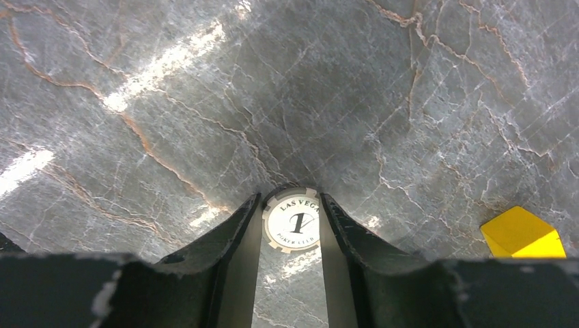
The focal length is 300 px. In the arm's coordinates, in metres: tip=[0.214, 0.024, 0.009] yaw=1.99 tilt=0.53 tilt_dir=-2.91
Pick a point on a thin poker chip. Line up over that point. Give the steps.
Thin poker chip: at (292, 208)
Spot straight below the gripper: (290, 201)
Gap right in the picture ≈ 0.001 m
Gap up in the picture ≈ -0.004 m
Picture right, in the arm's axes = (cos(yaw), sin(yaw)) = (cos(1.99), sin(1.99)) = (-0.407, 0.913)
Picture up, in the arm's axes = (-sin(yaw), cos(yaw)) = (-0.913, -0.407)
Move = gap right × picture right + gap up × picture up = 0.001 × (-0.407, 0.913) + (-0.004) × (-0.913, -0.407) = (0.003, 0.003) m
New position = tip + move = (0.214, 0.024) + (0.003, 0.003) = (0.217, 0.027) m
Length of the move = √(0.003² + 0.003²) = 0.004 m
Lined up before the move (within 0.02 m)? 0.004 < 0.02, so yes
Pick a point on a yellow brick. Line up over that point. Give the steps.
Yellow brick: at (519, 235)
Spot straight below the gripper: (290, 201)
Gap right in the picture ≈ 0.120 m
Gap up in the picture ≈ -0.021 m
Picture right, in the arm's axes = (cos(yaw), sin(yaw)) = (cos(1.99), sin(1.99)) = (-0.407, 0.913)
Picture up, in the arm's axes = (-sin(yaw), cos(yaw)) = (-0.913, -0.407)
Move = gap right × picture right + gap up × picture up = 0.120 × (-0.407, 0.913) + (-0.021) × (-0.913, -0.407) = (-0.030, 0.118) m
New position = tip + move = (0.214, 0.024) + (-0.030, 0.118) = (0.184, 0.142) m
Length of the move = √((-0.030)² + 0.118²) = 0.122 m
Lined up before the move (within 0.02 m)? 0.122 ≥ 0.02, so no
